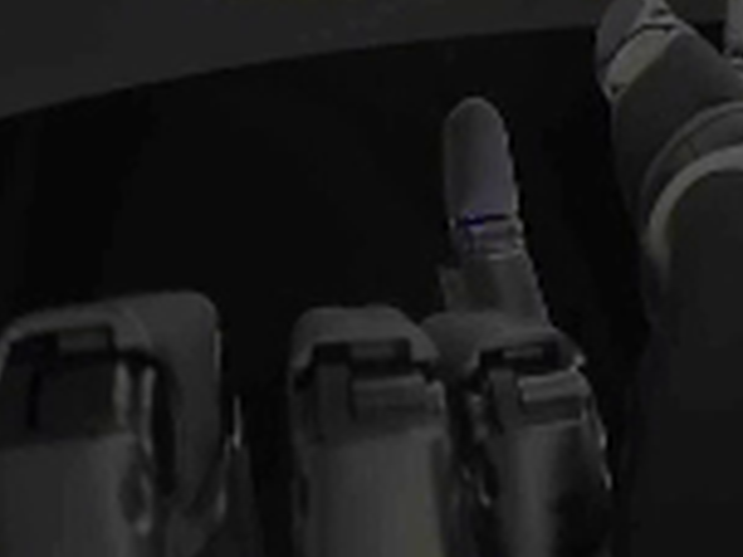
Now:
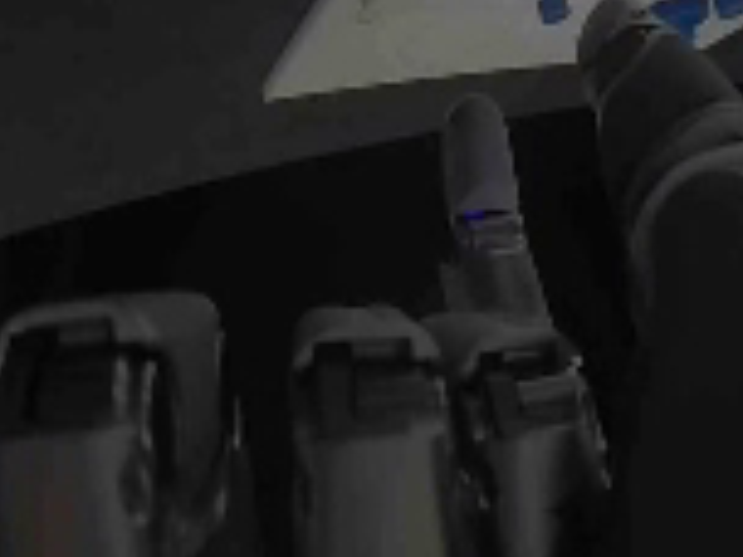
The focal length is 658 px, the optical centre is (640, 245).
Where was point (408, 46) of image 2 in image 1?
out of view
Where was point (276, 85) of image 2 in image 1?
out of view
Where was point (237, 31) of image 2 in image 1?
out of view
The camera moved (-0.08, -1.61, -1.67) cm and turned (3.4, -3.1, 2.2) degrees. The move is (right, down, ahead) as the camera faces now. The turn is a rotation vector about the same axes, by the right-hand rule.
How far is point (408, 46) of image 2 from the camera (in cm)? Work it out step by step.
Same point in image 1: out of view, so can't triangulate
Depth by eye ≈ 30.9 cm
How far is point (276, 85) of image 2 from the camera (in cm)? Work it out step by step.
Same point in image 1: out of view, so can't triangulate
Depth by eye ≈ 28.2 cm
